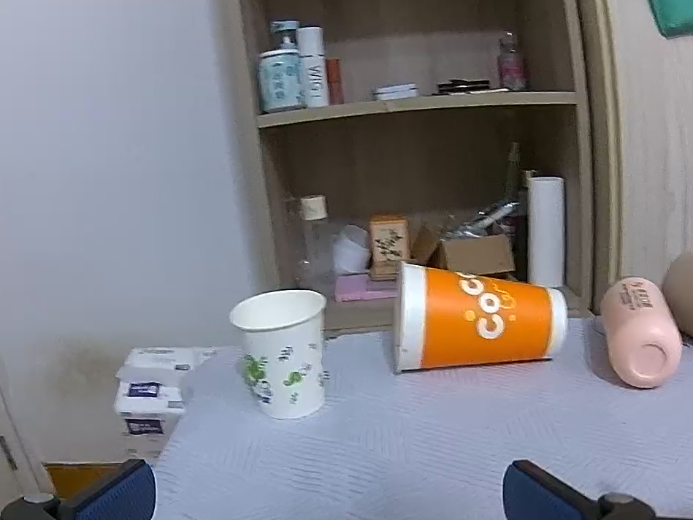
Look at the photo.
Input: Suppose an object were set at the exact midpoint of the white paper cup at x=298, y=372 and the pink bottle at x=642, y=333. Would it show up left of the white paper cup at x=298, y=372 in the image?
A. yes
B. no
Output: B.
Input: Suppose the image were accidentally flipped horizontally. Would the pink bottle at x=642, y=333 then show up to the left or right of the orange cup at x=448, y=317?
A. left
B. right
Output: A.
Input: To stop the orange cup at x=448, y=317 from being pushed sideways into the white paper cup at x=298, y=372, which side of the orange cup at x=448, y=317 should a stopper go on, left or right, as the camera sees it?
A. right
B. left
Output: B.
